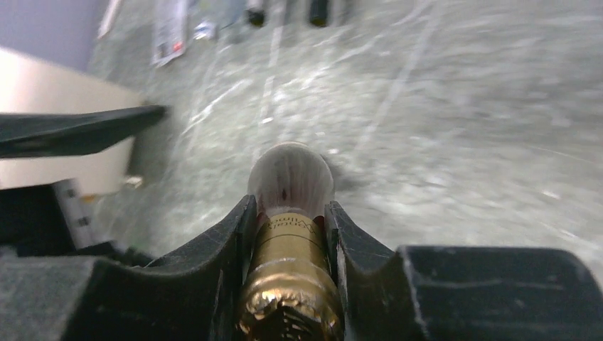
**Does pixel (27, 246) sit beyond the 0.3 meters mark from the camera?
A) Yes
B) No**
B

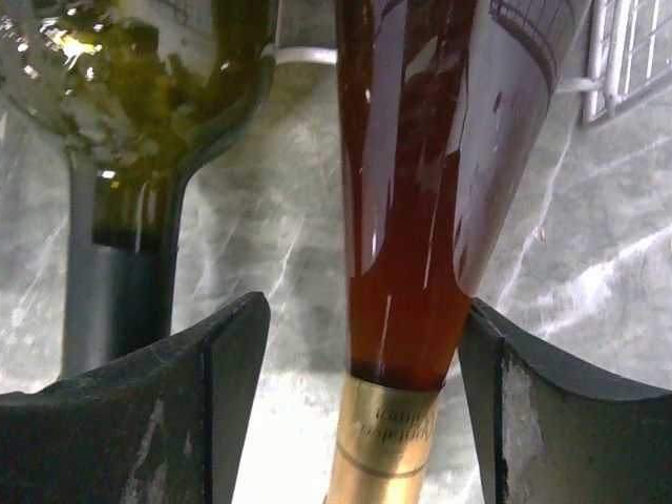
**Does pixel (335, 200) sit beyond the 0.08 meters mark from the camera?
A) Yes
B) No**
A

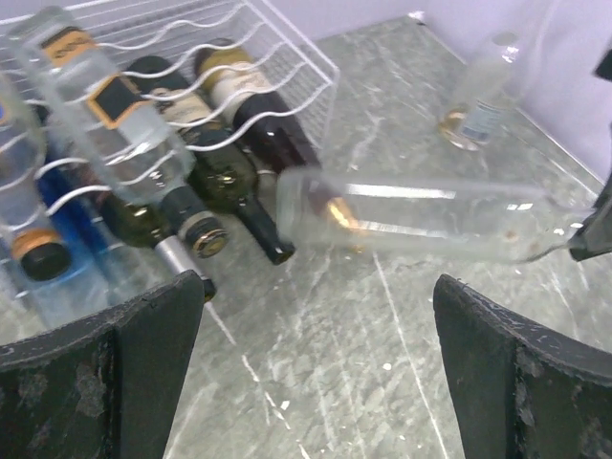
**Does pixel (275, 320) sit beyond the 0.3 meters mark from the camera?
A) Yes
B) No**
A

